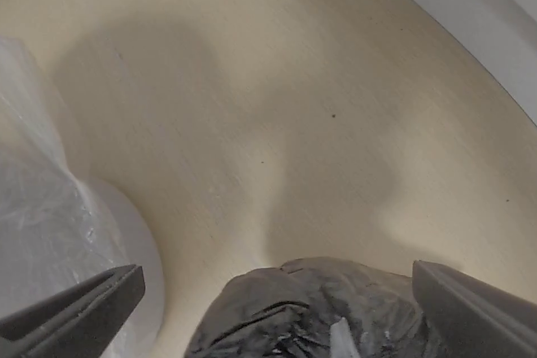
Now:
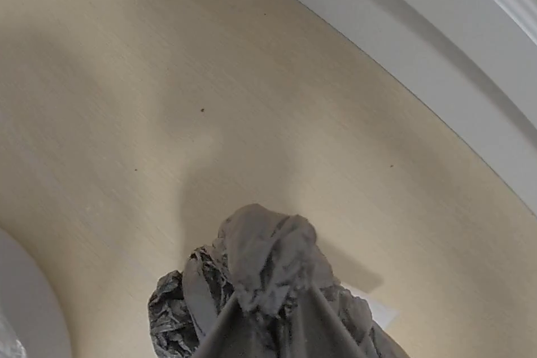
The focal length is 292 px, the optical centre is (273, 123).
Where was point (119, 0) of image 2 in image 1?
[261, 0]
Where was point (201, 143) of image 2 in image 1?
[329, 147]
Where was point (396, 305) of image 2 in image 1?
hidden
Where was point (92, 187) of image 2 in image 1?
[217, 171]
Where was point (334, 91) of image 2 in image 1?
[463, 116]
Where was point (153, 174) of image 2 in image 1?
[278, 169]
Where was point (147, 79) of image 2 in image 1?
[284, 79]
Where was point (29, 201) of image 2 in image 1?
[153, 173]
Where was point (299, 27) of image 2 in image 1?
[434, 47]
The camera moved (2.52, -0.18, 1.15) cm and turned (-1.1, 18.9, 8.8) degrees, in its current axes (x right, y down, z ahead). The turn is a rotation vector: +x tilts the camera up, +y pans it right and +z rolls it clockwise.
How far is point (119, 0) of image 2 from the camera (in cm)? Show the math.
In image 1: (261, 0)
Lens distortion: too large to triangulate
Depth ≈ 24.4 cm
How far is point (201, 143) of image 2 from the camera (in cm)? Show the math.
In image 1: (329, 147)
Lens distortion: small
With the camera's turn undone = (329, 147) rotated by (1.1, -18.9, -8.8) degrees = (235, 140)
Shift in x = 235 - 201 = 34 px
Pixels from centre = 235 - 273 = -38 px
Depth = (focal length * move right - pixels from centre * move ahead) / shift = (292 * 2.52 - (-38) * 1.15) / 34 = (735.84 - (-43.7)) / 34 = 779.54 / 34 = 22.9 cm
